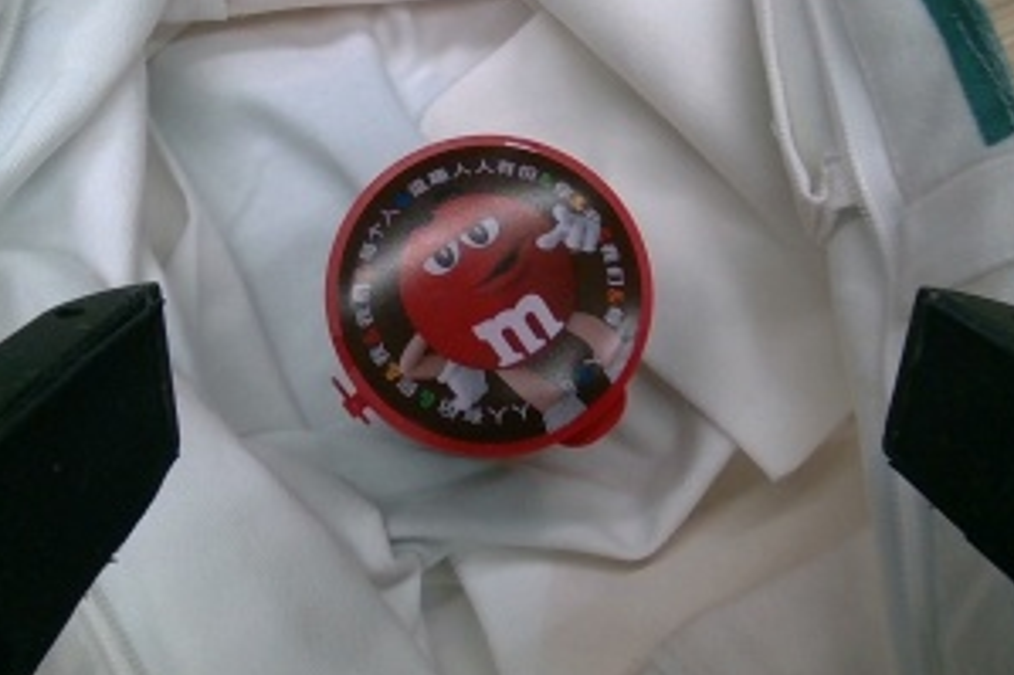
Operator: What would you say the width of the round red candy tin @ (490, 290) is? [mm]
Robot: That'd be about 63 mm.
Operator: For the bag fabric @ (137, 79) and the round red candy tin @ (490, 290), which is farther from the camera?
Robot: The bag fabric is farther.
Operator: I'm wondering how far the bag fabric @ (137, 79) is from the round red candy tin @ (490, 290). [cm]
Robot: Best guess: 12.1 cm.
